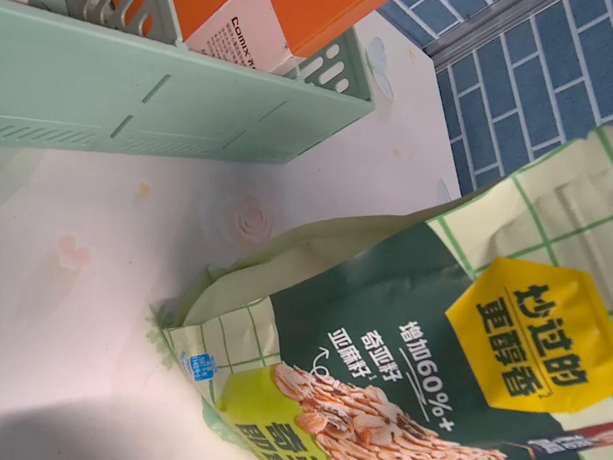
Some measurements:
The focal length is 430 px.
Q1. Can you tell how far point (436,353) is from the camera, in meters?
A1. 0.167 meters

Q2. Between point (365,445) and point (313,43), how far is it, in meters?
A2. 0.182 meters

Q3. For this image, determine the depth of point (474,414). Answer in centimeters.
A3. 16.8 centimeters

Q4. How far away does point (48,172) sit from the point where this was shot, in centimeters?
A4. 21.4 centimeters

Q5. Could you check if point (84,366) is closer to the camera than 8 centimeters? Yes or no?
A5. no

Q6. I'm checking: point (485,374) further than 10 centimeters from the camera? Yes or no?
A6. yes

